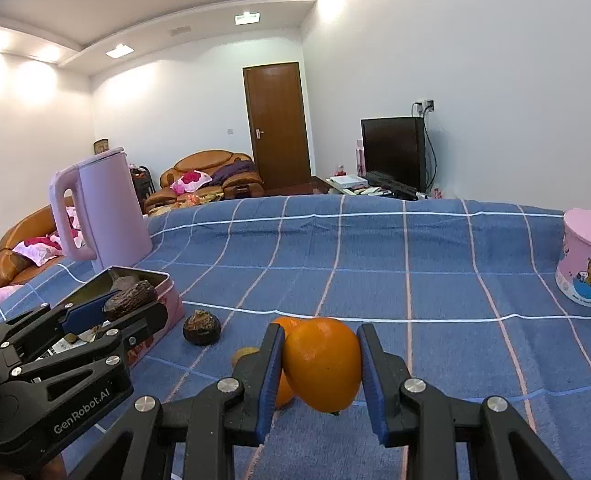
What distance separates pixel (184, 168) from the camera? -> Approx. 11.9 feet
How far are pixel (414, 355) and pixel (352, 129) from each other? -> Approx. 9.1 feet
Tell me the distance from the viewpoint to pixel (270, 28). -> Approx. 11.7 feet
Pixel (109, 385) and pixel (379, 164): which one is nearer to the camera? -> Pixel (109, 385)
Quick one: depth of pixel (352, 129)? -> Approx. 8.7 feet
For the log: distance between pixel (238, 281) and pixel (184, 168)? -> Approx. 12.4 feet
